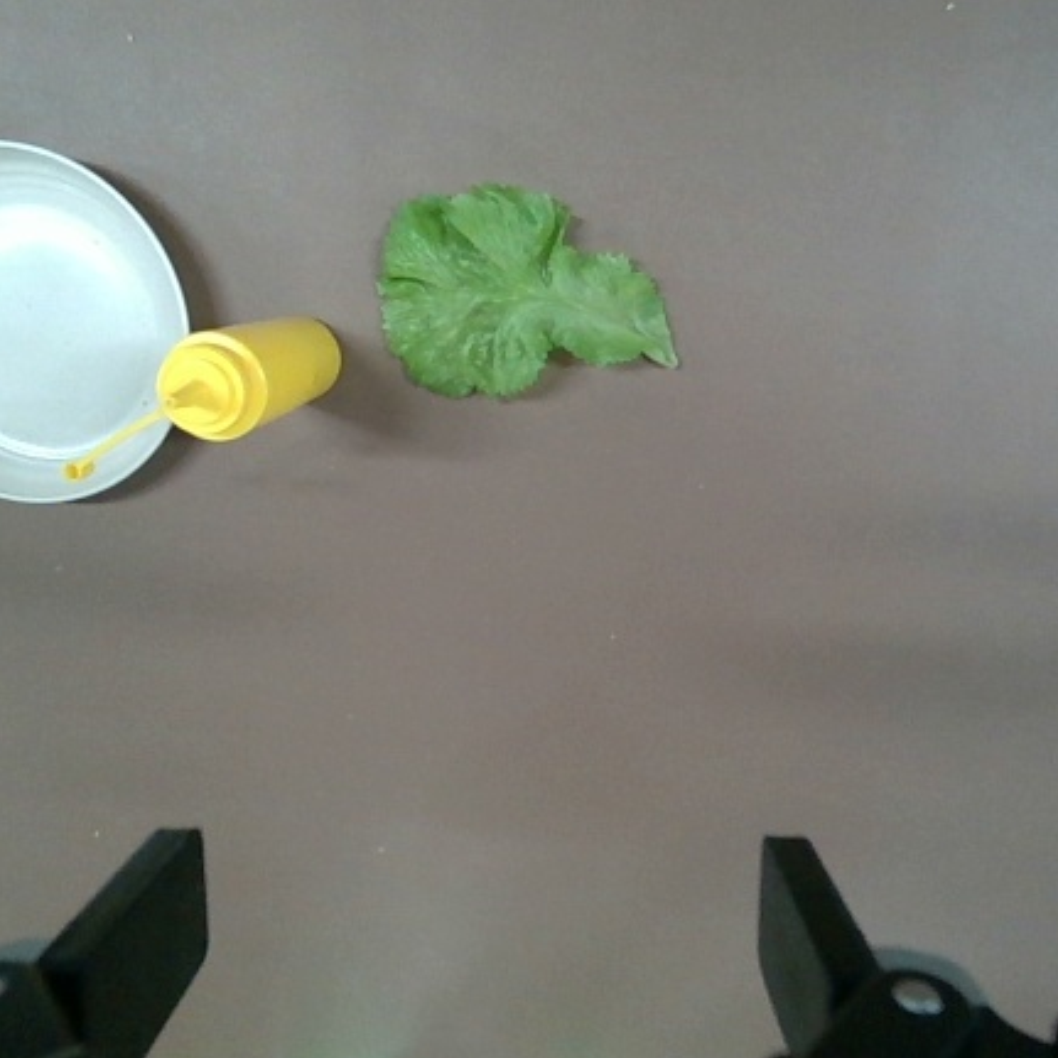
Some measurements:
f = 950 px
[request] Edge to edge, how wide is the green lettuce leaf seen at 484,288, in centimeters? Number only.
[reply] 14.0
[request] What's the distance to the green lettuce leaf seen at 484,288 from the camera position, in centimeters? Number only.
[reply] 51.7
